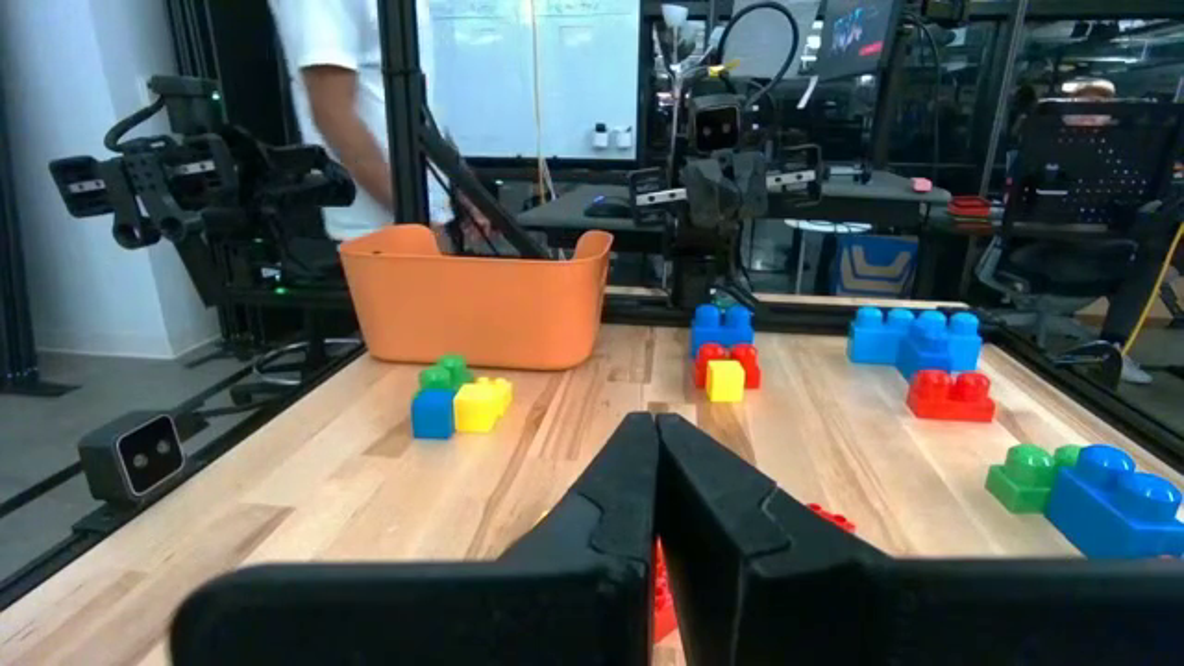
depth from camera for the blue two-stud block located at column 874, row 335
Measure in m.
=> about 0.651 meters
Is the blue two-stud block located at column 874, row 335 small enough across to fit a 0.12 meters opening?
=> yes
For this image, determine the depth of the red block located at column 948, row 398. Measure in m.
=> about 0.527 meters
